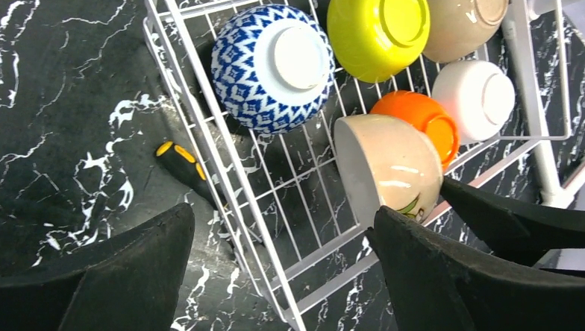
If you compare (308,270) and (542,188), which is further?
(542,188)

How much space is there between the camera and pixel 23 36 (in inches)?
9.97

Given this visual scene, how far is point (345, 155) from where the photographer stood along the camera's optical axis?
0.276 meters

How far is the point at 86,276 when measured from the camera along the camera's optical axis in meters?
0.069

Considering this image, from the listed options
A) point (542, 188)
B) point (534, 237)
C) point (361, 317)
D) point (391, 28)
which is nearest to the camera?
point (534, 237)

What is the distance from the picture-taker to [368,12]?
0.299m

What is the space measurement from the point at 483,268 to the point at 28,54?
334mm

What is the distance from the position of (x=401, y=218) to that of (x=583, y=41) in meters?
0.807

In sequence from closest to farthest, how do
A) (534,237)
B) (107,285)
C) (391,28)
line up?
(107,285), (534,237), (391,28)

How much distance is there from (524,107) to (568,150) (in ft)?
0.670

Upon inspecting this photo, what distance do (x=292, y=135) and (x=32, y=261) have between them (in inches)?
10.62

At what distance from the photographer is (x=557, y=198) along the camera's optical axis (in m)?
0.599

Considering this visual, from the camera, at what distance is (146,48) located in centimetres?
29.5

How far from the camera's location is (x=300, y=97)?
0.873ft

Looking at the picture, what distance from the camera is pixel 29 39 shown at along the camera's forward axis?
255 millimetres

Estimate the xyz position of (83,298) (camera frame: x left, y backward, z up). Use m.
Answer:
(0.045, -0.068, -0.029)

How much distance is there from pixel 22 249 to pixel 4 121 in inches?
4.14

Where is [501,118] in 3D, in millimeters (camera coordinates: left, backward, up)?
(-248, -384, 56)

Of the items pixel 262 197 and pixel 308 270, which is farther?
pixel 308 270

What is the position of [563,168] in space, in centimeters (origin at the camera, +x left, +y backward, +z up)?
(-55.5, -65.9, -0.5)

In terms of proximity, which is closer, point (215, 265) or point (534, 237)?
point (534, 237)

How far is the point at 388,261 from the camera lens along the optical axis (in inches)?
5.05

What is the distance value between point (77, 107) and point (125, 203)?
92 millimetres
